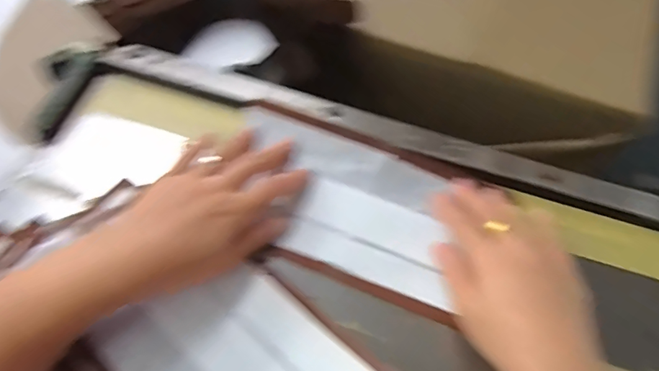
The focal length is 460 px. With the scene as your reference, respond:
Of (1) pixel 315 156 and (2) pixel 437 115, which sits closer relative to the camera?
(1) pixel 315 156

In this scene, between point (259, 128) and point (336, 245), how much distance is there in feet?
0.377

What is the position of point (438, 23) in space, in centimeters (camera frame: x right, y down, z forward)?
(14.8, -22.0, 62.3)

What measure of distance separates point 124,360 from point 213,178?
0.423ft

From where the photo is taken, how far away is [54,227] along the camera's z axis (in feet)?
1.083

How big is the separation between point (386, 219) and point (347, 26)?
12.71 inches

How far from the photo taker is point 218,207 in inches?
12.15

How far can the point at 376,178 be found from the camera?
0.358m

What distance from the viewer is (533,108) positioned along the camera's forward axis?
23.58 inches

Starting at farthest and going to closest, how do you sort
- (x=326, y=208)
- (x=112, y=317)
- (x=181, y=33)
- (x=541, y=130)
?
(x=541, y=130), (x=181, y=33), (x=326, y=208), (x=112, y=317)

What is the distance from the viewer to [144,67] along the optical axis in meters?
0.392

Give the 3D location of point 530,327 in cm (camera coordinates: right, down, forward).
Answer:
(11.5, 8.1, 26.3)

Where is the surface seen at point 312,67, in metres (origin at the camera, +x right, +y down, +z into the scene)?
(-0.022, -0.152, 0.588)

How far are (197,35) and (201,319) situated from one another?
382mm

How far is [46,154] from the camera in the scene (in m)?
0.371

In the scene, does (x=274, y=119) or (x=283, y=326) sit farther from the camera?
(x=274, y=119)

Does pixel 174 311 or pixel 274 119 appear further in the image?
pixel 274 119

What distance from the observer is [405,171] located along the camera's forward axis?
35.9 centimetres

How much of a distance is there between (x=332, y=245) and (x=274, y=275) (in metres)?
0.048

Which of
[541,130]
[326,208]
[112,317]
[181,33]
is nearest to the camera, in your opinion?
[112,317]

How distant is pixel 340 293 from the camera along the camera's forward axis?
32.7 centimetres

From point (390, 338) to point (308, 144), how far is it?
15.9 cm

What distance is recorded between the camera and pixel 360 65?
595 mm
